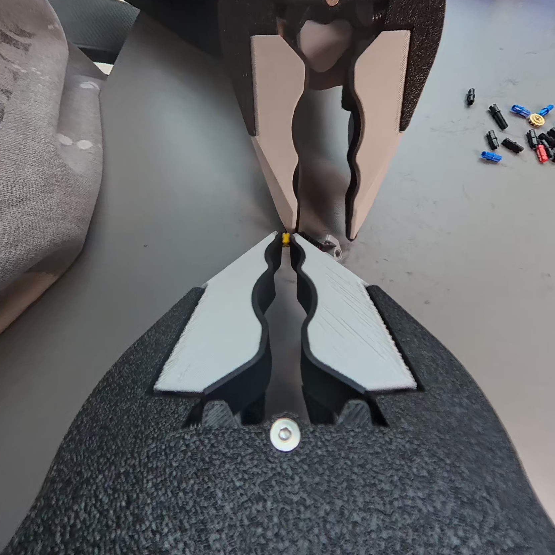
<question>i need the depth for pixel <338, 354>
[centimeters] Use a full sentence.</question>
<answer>Pixel <338, 354> lies at roughly 7.3 cm from the camera.</answer>
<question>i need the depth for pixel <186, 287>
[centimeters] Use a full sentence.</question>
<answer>Pixel <186, 287> lies at roughly 16.2 cm from the camera.</answer>
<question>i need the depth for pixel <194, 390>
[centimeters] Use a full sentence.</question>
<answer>Pixel <194, 390> lies at roughly 6.6 cm from the camera.</answer>
